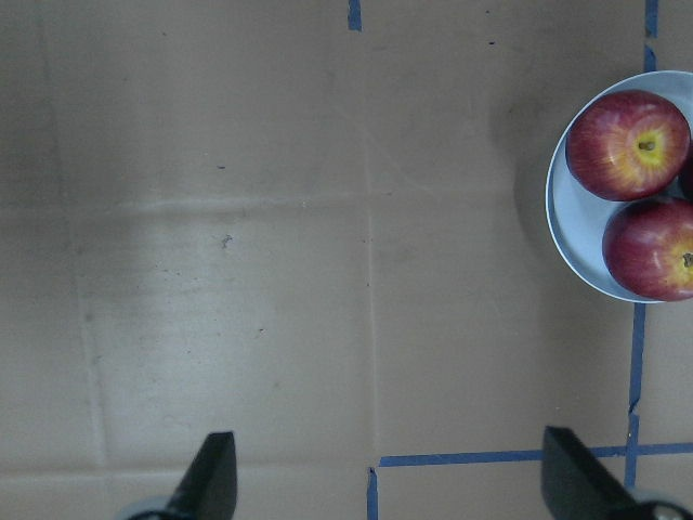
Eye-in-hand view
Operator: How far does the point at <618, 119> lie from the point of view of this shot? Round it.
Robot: That's 14in.
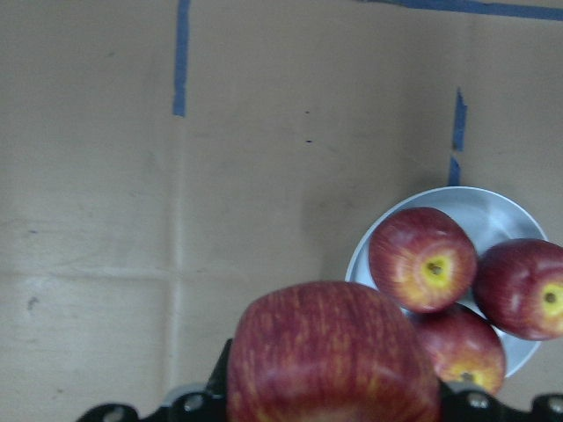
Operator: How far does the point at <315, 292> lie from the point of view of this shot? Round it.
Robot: That's 5in.
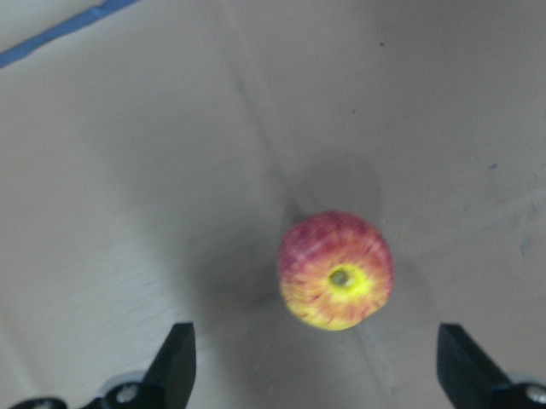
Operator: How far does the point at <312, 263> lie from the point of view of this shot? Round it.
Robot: That's 8in.
